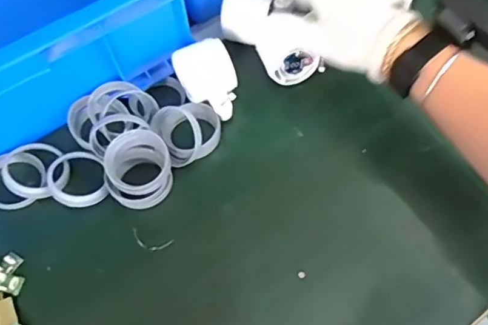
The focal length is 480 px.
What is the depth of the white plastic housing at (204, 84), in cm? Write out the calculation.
Edge pixels: (193, 43), (226, 121)
Physical size ≈ 8.9 cm
Size in the image = √((226 - 193)² + (121 - 43)²) = 85 px
Distance from the camera = focal length × physical size / size in the image = 480 × 8.9 / 85 = 50.3 cm
